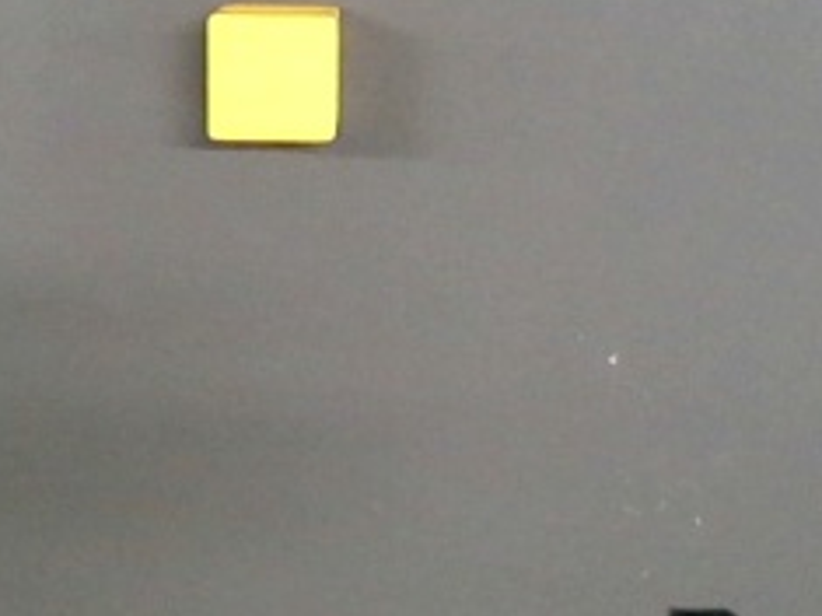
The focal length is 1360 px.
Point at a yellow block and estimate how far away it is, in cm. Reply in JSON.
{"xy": [271, 54], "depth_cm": 52.4}
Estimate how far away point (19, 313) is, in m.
0.603
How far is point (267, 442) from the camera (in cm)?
61.0
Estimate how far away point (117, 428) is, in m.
0.612
